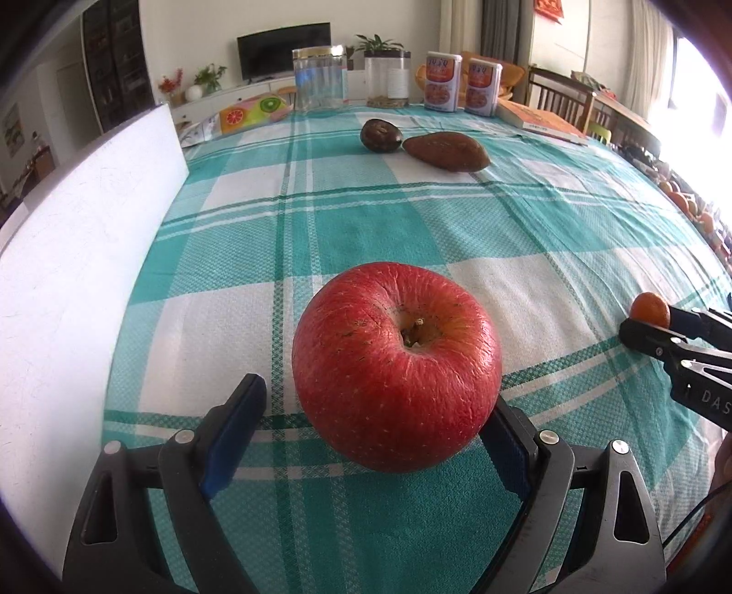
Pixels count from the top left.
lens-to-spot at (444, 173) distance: 236mm
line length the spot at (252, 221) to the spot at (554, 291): 213mm
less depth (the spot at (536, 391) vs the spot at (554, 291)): the spot at (536, 391)
